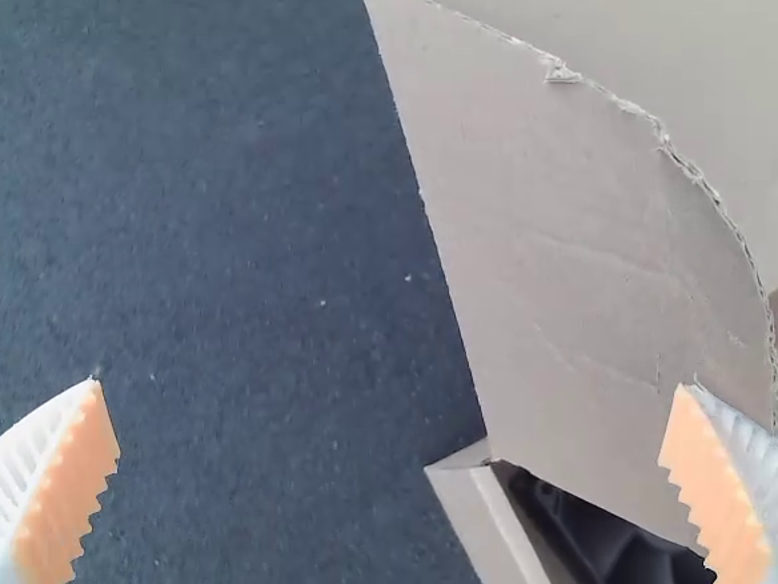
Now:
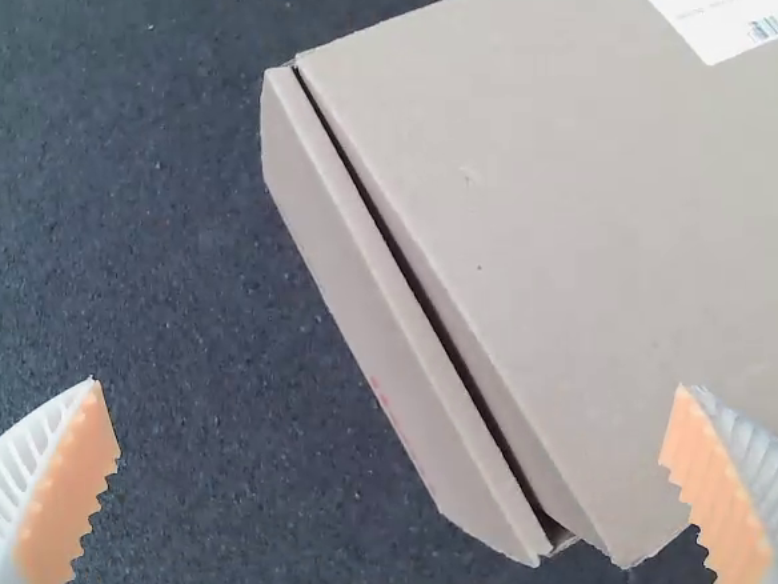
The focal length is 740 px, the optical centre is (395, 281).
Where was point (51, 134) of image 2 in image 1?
[227, 402]
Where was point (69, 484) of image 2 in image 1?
on the gripper
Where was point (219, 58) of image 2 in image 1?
[390, 343]
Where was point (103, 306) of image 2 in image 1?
[284, 564]
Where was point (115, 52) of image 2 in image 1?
[288, 326]
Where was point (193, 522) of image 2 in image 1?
out of view
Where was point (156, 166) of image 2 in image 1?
[333, 446]
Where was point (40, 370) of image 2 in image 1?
out of view
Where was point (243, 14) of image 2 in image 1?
[411, 297]
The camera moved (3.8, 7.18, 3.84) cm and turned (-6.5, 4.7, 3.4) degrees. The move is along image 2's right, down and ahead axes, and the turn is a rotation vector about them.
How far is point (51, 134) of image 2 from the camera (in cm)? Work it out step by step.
In image 1: (227, 402)
Lens distortion: too large to triangulate
Depth ~ 22.9 cm
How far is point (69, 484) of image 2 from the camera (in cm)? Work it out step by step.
In image 1: it moves with the camera, so can't triangulate
Depth ~ 10.1 cm
